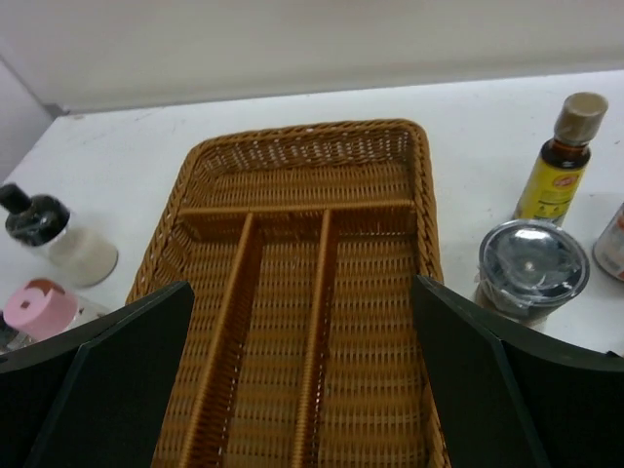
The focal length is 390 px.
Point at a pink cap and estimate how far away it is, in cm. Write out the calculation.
Position in the image: (40, 309)
Endpoints: (14, 294), (69, 324)
Size in the image = √((69 − 14)² + (324 − 294)²) = 63 px
Physical size ≈ 5.4 cm
Distance = focal length × physical size / size in the image = 390 × 5.4 / 63 = 33.4 cm
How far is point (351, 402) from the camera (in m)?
0.326
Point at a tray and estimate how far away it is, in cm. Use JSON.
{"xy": [297, 229], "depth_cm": 42.1}
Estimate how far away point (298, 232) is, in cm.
42.3
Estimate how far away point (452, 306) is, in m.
0.107
